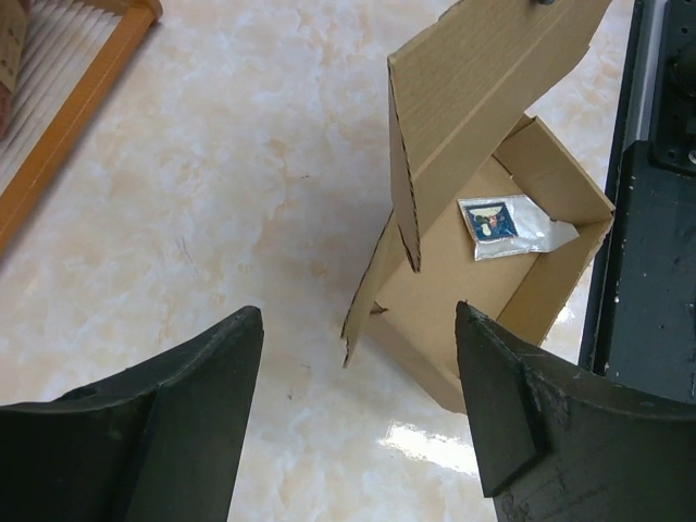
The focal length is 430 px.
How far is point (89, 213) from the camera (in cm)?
33.5
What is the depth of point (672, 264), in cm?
33.9
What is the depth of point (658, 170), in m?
0.365
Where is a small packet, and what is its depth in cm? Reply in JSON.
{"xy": [508, 225], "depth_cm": 32.6}
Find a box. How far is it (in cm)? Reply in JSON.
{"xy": [464, 81], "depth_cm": 13.8}
